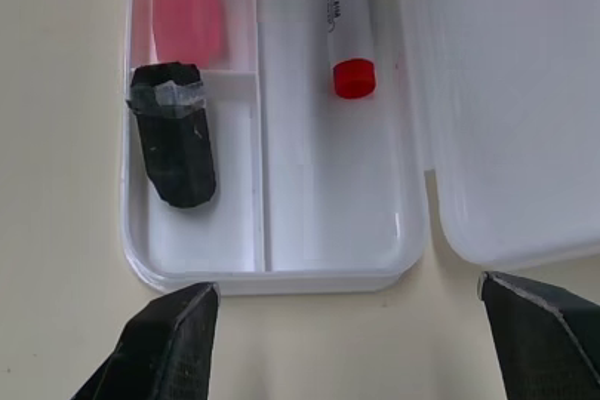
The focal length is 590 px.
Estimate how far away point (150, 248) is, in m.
0.159
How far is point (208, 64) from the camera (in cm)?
17.5
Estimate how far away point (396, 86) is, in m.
0.184
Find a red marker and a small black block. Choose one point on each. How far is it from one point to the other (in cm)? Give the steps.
Red marker: at (341, 21), depth ≈ 18.6 cm
Small black block: at (172, 132), depth ≈ 15.6 cm
Gap in the image plane ≈ 6.2 cm
Depth gap = 18.6 - 15.6 = 3.0 cm
Distance = sqrt(gap in the image plane^2 + depth gap^2) = sqrt(6.2^2 + 3.0^2) = 6.9 cm
